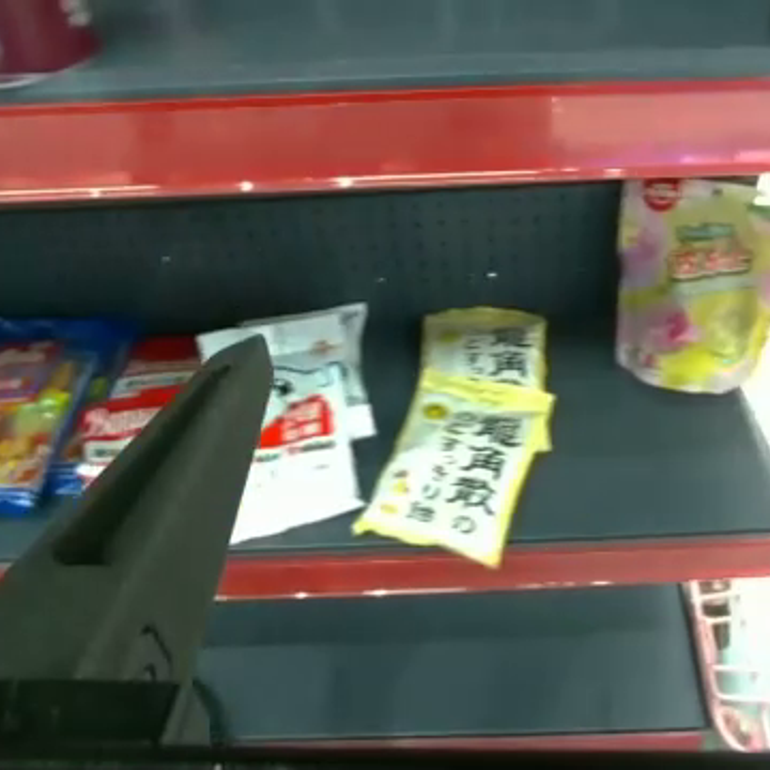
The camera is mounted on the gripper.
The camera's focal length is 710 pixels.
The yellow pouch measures 12 centimeters across.
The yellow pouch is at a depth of 67 centimeters.
